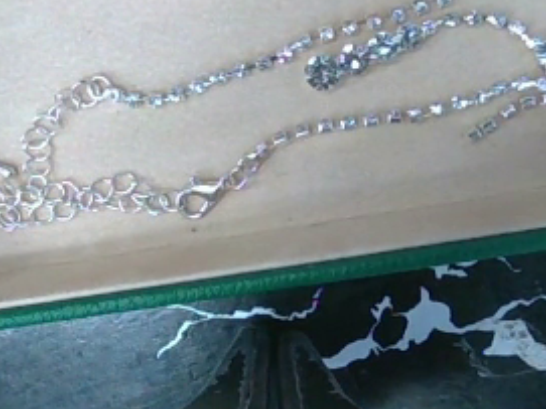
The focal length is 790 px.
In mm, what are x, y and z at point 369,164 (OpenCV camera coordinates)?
(17, -7, 143)

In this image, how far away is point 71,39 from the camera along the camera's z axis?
14.0cm

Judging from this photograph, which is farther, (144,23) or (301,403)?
(144,23)

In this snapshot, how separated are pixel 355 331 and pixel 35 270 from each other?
0.199 ft

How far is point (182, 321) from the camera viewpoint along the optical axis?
0.496 ft

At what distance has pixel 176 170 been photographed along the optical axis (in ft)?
0.47

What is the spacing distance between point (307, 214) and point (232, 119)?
2.2 cm

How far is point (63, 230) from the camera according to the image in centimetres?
14.6

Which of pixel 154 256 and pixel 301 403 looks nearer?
pixel 301 403

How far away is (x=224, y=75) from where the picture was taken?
0.14 m

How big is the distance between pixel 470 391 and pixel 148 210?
0.07 meters

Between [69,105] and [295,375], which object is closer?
[295,375]

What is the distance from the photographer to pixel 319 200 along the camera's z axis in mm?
144

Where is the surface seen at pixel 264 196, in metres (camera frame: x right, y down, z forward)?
(-0.001, -0.001, 0.144)

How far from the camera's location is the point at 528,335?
0.486ft

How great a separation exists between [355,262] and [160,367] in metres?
0.05

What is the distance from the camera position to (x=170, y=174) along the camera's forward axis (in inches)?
5.65

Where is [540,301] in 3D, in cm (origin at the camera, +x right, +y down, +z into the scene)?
(5.0, 1.8, 14.7)

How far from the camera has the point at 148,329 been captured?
152 mm

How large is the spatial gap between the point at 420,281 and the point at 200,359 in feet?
0.15

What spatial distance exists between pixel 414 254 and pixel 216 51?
4.9 centimetres
